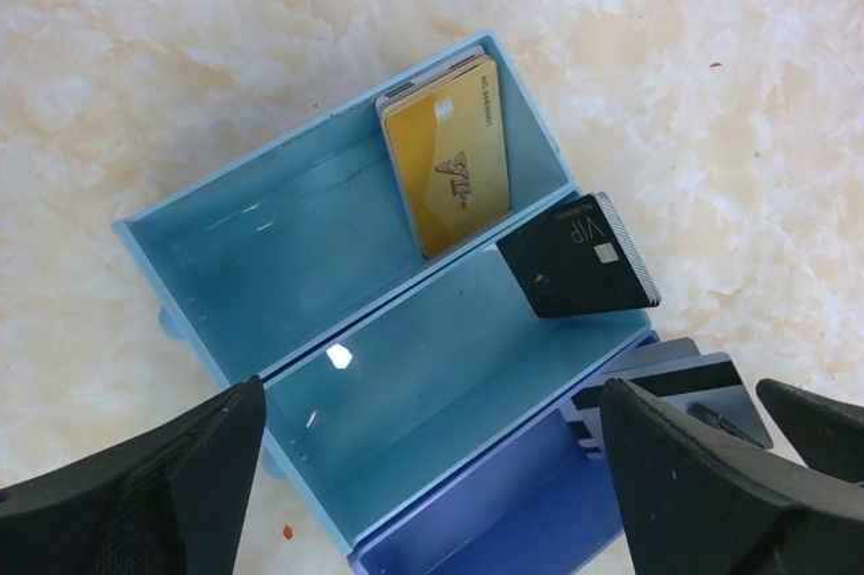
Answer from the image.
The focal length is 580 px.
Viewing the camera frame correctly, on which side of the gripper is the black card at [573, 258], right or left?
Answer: right
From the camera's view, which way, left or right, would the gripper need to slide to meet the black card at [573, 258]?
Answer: right
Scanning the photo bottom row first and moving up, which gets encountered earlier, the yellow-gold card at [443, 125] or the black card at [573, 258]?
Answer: the black card
